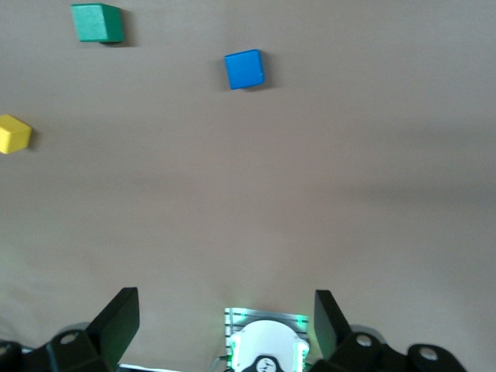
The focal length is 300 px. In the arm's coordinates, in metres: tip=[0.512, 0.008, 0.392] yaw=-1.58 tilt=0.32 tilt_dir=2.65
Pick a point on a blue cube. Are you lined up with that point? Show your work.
Blue cube: pixel (243, 65)
Where the gripper would land: (274, 134)
Error right in the image ≈ -0.045 m
Error up in the image ≈ 0.114 m
Image right, in the arm's axes = (cos(yaw), sin(yaw)) = (cos(-1.58), sin(-1.58)) = (-0.009, -1.000)
Image up, in the arm's axes = (-sin(yaw), cos(yaw)) = (1.000, -0.009)
Move = error right · image right + error up · image up = -0.045 · (-0.009, -1.000) + 0.114 · (1.000, -0.009) = (0.114, 0.044) m
New position = tip + move = (0.512, 0.008) + (0.114, 0.044) = (0.626, 0.052) m
Distance to move = √(0.114² + 0.044²) = 0.122 m
Lined up (within 0.02 m)? 0.122 ≥ 0.02, so no
